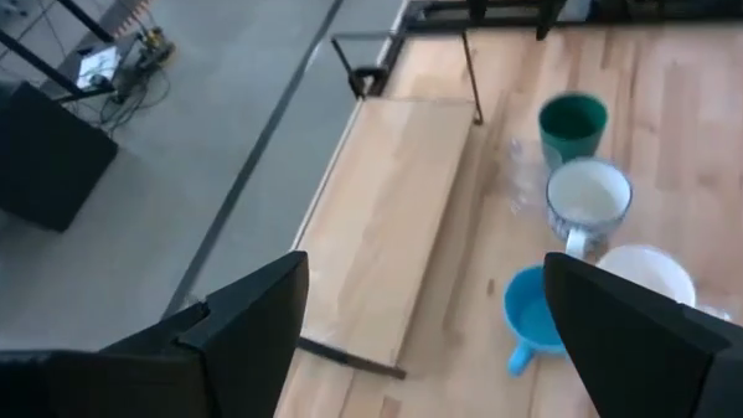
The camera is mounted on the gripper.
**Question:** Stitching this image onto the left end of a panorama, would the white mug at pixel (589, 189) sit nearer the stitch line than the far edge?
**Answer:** Yes.

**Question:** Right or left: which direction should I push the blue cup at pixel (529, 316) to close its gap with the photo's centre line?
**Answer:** Left.

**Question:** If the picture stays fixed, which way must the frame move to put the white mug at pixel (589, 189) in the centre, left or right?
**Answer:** Right.

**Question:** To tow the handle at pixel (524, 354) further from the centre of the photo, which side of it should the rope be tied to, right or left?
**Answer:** Right.

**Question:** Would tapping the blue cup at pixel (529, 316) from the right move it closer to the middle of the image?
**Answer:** Yes.

